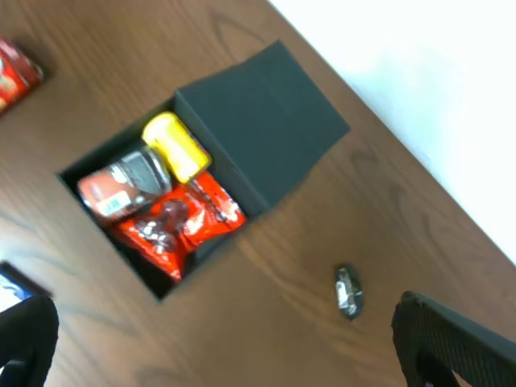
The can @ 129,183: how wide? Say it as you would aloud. Six centimetres.
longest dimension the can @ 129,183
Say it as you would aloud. Eleven centimetres.
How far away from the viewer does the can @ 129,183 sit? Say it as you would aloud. Forty-three centimetres.
